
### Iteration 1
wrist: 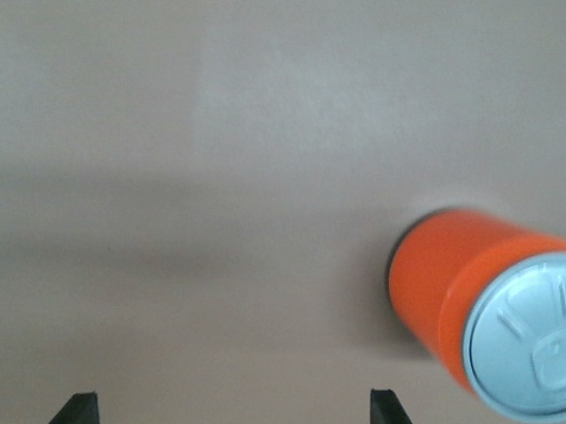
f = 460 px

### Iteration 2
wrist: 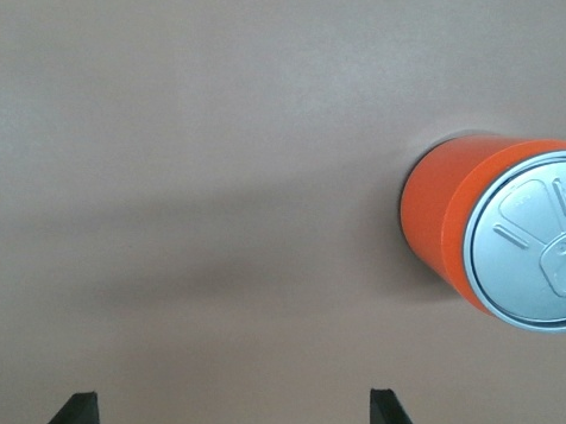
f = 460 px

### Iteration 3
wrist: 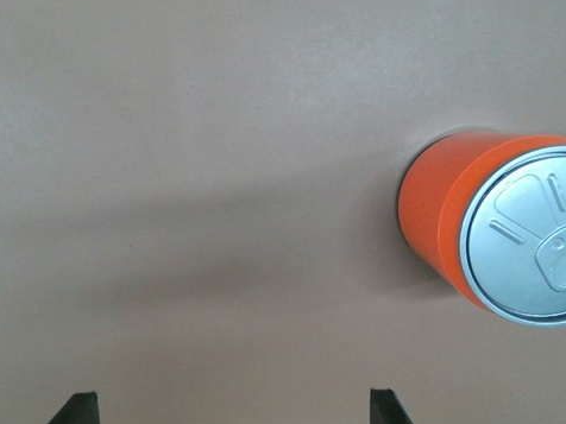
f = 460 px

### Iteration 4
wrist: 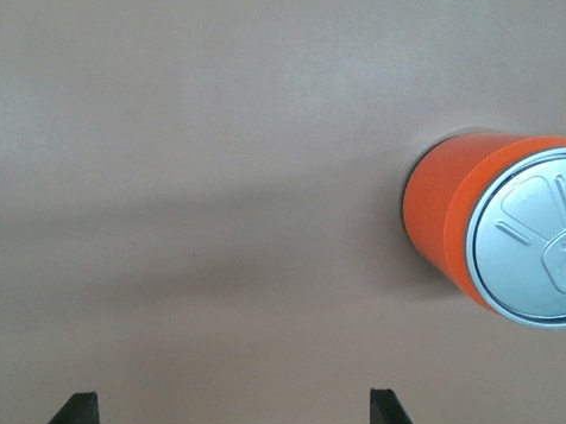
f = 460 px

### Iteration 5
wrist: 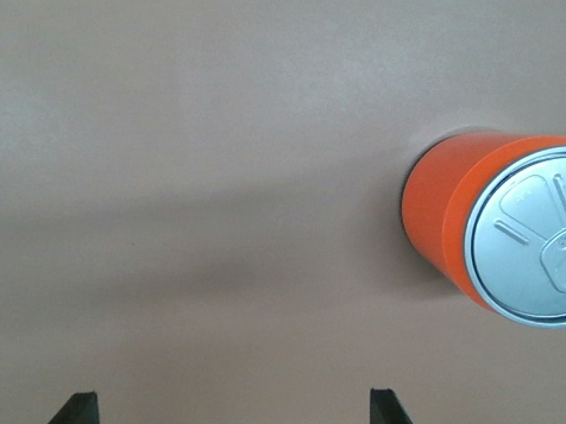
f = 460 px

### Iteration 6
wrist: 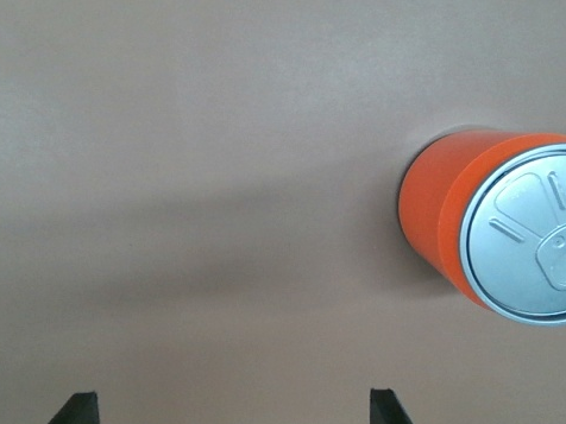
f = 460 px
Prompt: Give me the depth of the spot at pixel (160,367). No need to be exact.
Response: 67 centimetres.

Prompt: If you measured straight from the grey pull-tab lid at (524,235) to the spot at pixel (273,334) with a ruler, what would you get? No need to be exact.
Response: 37 centimetres.

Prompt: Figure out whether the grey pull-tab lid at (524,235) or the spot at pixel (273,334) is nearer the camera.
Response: The grey pull-tab lid at (524,235).

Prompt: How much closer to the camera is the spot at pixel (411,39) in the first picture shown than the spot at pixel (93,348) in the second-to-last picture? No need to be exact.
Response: 10 centimetres.

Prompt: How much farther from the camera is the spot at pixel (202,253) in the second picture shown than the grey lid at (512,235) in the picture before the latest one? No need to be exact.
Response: 22 centimetres.

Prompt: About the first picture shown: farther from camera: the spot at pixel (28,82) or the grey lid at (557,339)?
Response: The spot at pixel (28,82).

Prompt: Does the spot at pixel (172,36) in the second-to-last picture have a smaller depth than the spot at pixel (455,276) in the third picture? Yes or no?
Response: No.

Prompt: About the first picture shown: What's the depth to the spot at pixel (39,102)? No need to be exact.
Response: 55 centimetres.

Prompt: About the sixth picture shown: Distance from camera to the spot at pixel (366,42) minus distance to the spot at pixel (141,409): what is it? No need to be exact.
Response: -11 centimetres.

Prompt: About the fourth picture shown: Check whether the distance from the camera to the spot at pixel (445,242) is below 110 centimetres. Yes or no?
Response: Yes.

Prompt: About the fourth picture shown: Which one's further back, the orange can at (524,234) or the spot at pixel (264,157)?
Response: The spot at pixel (264,157).

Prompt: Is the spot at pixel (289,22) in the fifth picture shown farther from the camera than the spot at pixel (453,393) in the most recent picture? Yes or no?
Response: No.

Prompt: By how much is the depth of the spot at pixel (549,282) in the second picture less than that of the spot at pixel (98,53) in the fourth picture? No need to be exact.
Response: 17 centimetres.

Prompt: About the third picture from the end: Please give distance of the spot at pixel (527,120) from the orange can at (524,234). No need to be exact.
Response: 24 centimetres.

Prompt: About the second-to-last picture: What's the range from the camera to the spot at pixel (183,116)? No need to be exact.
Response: 59 centimetres.

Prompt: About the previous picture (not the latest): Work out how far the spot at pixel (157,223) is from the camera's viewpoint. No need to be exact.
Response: 62 centimetres.

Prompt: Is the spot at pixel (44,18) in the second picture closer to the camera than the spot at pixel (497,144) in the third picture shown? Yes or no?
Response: No.

